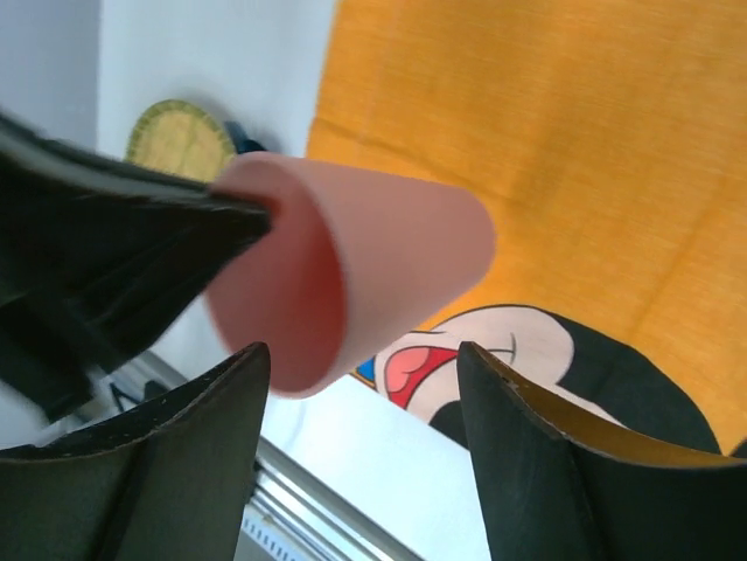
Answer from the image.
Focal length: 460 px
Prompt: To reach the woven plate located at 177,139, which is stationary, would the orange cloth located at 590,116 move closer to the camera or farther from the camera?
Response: farther

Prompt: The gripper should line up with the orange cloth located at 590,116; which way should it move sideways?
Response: right

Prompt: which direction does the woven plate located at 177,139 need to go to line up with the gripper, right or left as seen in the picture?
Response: right

